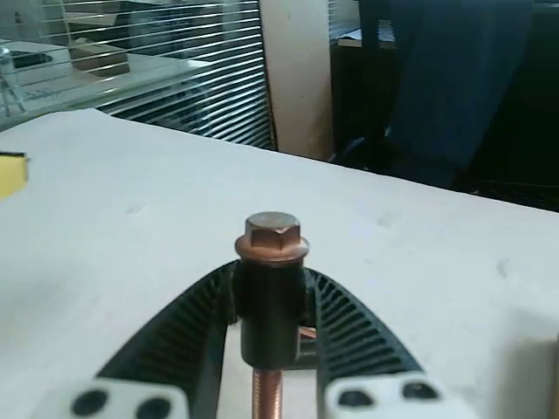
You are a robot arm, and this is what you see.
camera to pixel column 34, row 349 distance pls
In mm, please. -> about 265mm
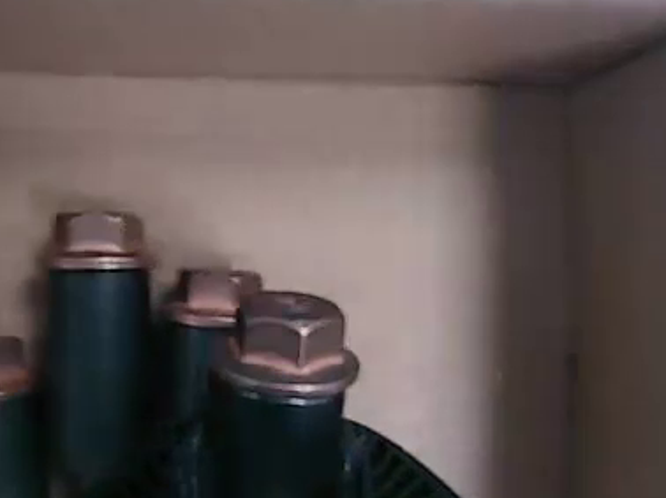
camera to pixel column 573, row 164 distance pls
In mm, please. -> about 165mm
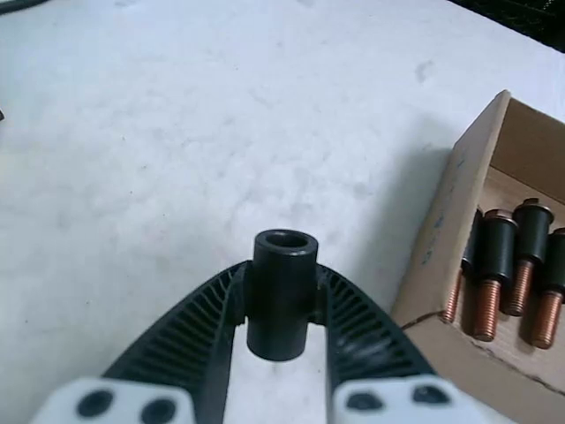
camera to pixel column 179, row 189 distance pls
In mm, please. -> about 208mm
